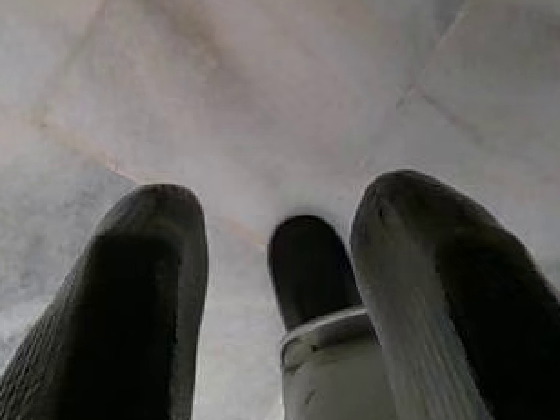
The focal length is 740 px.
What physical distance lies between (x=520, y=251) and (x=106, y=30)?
648 millimetres

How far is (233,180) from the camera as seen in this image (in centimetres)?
67.7

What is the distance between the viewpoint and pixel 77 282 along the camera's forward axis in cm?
7.4

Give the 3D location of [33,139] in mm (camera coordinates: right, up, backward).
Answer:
(-231, 66, -678)

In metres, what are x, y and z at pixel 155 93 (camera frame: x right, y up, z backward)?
(-0.115, 0.107, -0.676)

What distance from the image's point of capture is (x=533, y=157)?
0.68 meters

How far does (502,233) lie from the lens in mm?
82

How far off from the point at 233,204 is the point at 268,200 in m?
0.03

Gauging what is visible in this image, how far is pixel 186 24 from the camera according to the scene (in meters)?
0.67

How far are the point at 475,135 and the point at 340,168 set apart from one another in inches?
4.88

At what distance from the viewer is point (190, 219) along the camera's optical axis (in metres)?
0.10

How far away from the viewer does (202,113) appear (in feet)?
2.22

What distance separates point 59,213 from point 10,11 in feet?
0.65

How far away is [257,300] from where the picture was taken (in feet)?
2.23

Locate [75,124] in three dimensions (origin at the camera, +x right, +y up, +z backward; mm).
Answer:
(-191, 79, -677)

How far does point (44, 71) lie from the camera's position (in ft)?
2.22

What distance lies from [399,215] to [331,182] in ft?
1.93
